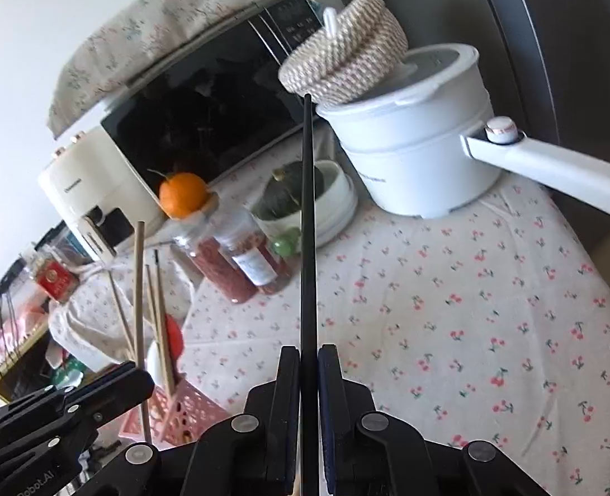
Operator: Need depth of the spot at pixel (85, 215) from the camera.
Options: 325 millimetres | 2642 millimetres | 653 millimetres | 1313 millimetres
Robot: 653 millimetres
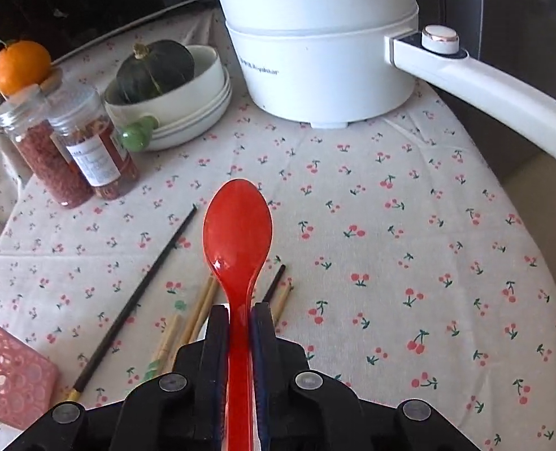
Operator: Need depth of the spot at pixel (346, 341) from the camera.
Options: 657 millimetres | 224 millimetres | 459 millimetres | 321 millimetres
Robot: 224 millimetres
